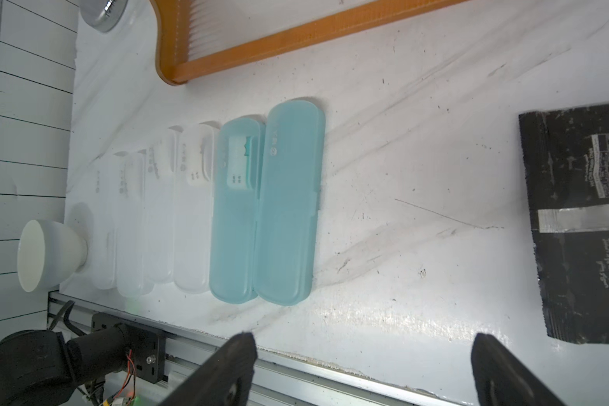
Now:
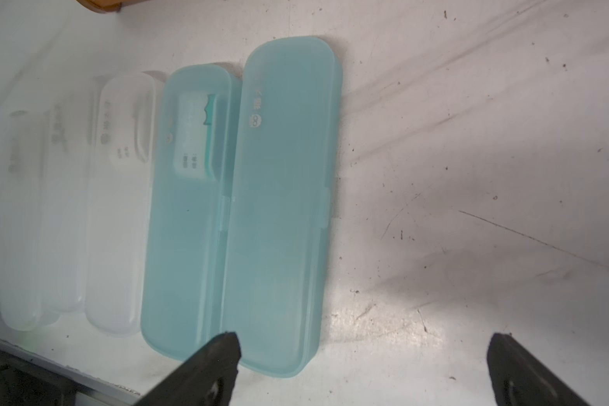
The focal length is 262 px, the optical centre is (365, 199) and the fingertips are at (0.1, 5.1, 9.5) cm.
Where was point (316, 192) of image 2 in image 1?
[307, 194]
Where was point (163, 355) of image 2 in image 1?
[225, 302]
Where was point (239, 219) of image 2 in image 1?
[266, 213]
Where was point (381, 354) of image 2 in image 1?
[353, 290]
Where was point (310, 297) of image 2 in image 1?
[304, 258]
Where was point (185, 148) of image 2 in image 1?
[233, 171]
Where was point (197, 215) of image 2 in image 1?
[242, 212]
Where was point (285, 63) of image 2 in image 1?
[290, 116]
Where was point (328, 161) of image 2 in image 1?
[315, 175]
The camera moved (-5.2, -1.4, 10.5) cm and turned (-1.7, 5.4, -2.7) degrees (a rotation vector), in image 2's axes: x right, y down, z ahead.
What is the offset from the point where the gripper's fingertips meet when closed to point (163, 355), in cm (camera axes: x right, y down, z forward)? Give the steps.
Same point in image 1: (225, 302)
Lens distortion: small
With the camera's turn undone = (225, 302) rotated by (1.7, -5.4, 2.7) degrees = (188, 291)
Shift in y = 291 - 355 = -64 px
Pixels from centre = 291 - 199 = 92 px
Depth = (focal length * move down - pixels from centre * move ahead) / shift = (262 * (-1.4) - 92 * 10.5) / (-64) = (-366.8 - 966) / (-64) = -1332.8 / (-64) = 20.8 cm
Right of the camera: about -16.1 cm
Down from the camera: about 11.6 cm
Offset = (right, down, depth) - fingertips = (-16.1, 11.6, 20.8) - (0.1, 5.1, 9.5) = (-16.2, 6.5, 11.3) cm
Is that point where the fingertips would close? no
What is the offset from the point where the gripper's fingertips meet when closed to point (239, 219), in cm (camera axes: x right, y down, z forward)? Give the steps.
Same point in image 1: (266, 213)
Lens distortion: small
With the camera's turn undone = (266, 213) rotated by (1.7, -5.4, 2.7) degrees = (236, 200)
Shift in y = 200 - 219 = -19 px
Pixels from centre = 200 - 199 = 1 px
Depth = (focal length * move down - pixels from centre * move ahead) / shift = (262 * (-1.4) - 1 * 10.5) / (-19) = (-366.8 - 10.5) / (-19) = -377.3 / (-19) = 19.9 cm
Right of the camera = (x - centre x) * depth / focal length = (239 - 365) * 19.9 / 262 = -9.6 cm
Down from the camera = (y - centre y) * depth / focal length = (219 - 199) * 19.9 / 262 = 1.5 cm
Offset = (right, down, depth) - fingertips = (-9.6, 1.5, 19.9) - (0.1, 5.1, 9.5) = (-9.7, -3.6, 10.4) cm
Is that point where the fingertips would close? no
